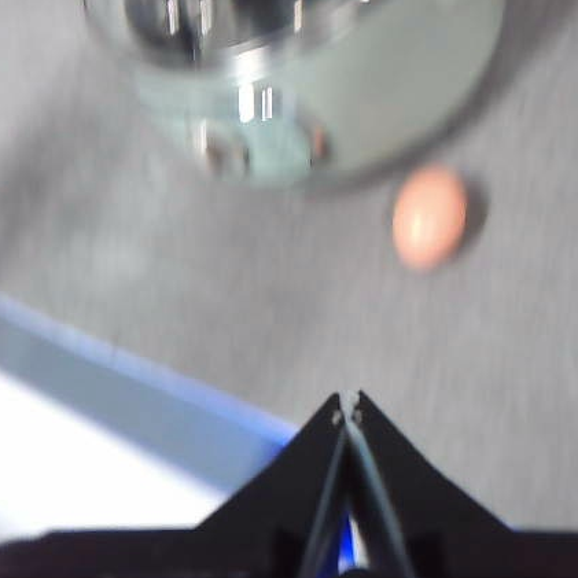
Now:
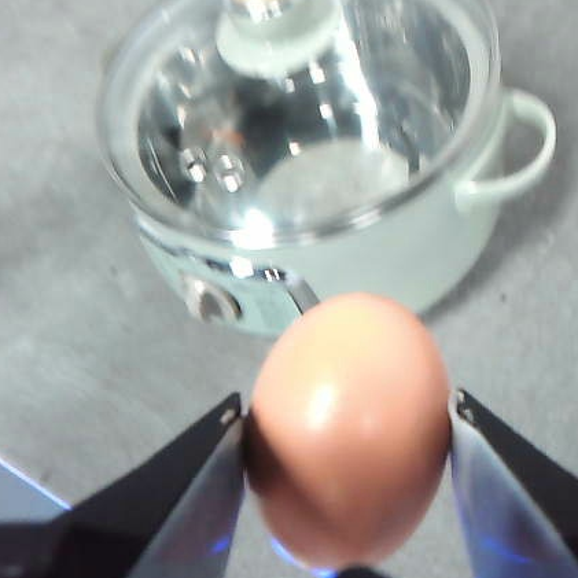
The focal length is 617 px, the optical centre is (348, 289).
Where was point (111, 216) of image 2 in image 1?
[133, 110]
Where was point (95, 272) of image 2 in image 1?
[128, 164]
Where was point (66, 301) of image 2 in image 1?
[107, 195]
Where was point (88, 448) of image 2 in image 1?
[149, 318]
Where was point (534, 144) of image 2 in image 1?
out of view
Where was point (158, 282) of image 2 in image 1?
[185, 160]
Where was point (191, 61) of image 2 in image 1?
out of view
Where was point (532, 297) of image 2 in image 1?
[553, 89]
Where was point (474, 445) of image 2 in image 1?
on the gripper
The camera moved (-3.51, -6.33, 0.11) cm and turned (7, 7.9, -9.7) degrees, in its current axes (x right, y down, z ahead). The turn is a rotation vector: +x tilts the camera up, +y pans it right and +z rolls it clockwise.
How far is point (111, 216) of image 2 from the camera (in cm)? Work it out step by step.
Match in image 1: (133, 110)
Lens distortion: small
Without the rotation = (133, 110) rotated by (-7, -7.9, 9.7) degrees = (70, 140)
Parallax in y = 140 - 216 = -76 px
Pixels from centre = 140 - 289 = -149 px
Depth = (focal length × move down - pixels from centre × move ahead) / parallax = (617 × (-6.33) - (-149) × 0.11) / (-76) = (-3905.61 - (-16.39)) / (-76) = -3889.22 / (-76) = 51.2 cm
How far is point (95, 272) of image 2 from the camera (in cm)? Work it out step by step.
Match in image 1: (128, 164)
Lens distortion: small
Without the rotation = (128, 164) rotated by (-7, -7.9, 9.7) degrees = (52, 192)
Parallax in y = 192 - 272 = -80 px
Pixels from centre = 192 - 289 = -97 px
Depth = (focal length × move down - pixels from centre × move ahead) / parallax = (617 × (-6.33) - (-97) × 0.11) / (-80) = (-3905.61 - (-10.67)) / (-80) = -3894.94 / (-80) = 48.7 cm
